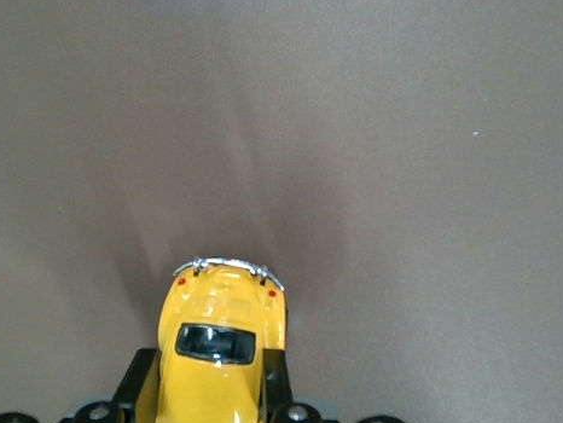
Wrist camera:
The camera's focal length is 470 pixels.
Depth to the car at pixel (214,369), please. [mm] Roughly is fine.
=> 147 mm
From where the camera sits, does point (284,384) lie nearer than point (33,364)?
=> yes
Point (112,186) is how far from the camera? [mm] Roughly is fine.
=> 170 mm
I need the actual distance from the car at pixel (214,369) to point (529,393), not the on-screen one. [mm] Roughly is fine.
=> 114 mm
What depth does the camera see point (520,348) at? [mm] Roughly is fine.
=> 171 mm
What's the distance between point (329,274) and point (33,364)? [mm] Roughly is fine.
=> 125 mm
